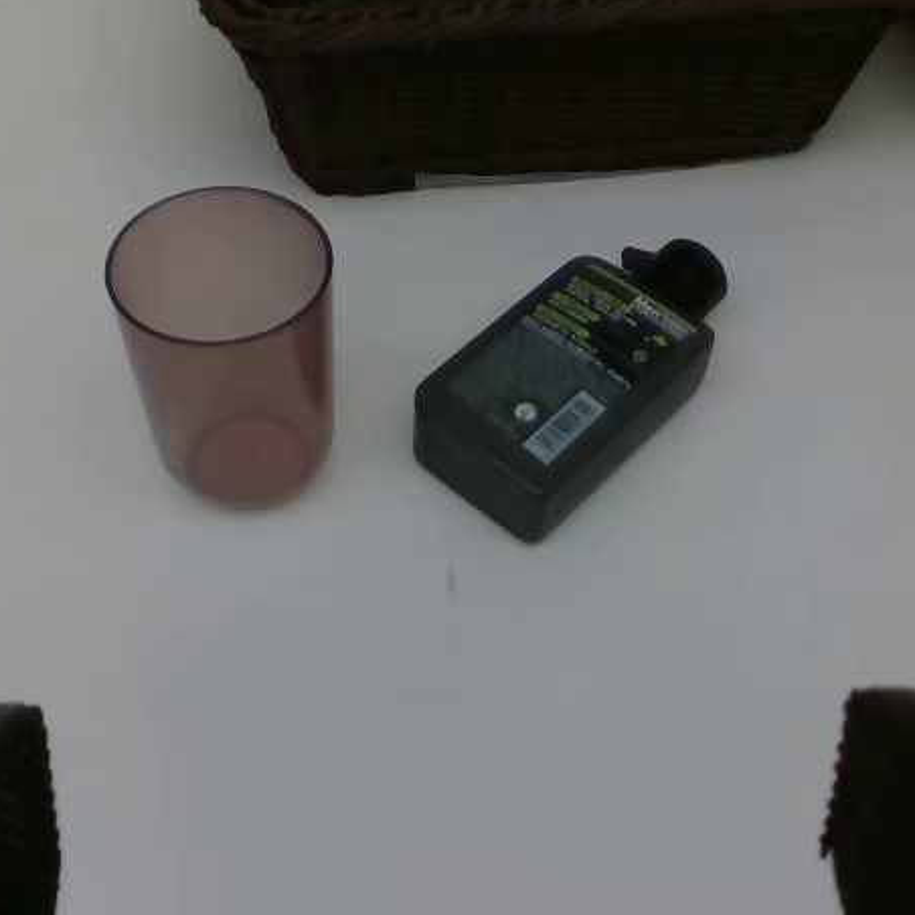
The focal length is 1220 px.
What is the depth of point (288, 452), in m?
0.418
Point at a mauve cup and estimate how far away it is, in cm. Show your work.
Pixel: (219, 276)
Edge pixels: (218, 189), (218, 501)
Size in pixels = 501 - 189 = 312 px
Physical size ≈ 10.6 cm
Distance from the camera = focal length × physical size / size in pixels = 1220 × 10.6 / 312 = 41.4 cm
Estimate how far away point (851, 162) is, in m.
0.573
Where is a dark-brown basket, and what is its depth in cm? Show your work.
Pixel: (403, 59)
Edge pixels: (247, 68), (857, 68)
Size in pixels = 857 - 247 = 610 px
Physical size ≈ 25.0 cm
Distance from the camera = focal length × physical size / size in pixels = 1220 × 25.0 / 610 = 50.0 cm
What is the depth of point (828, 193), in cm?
56.0
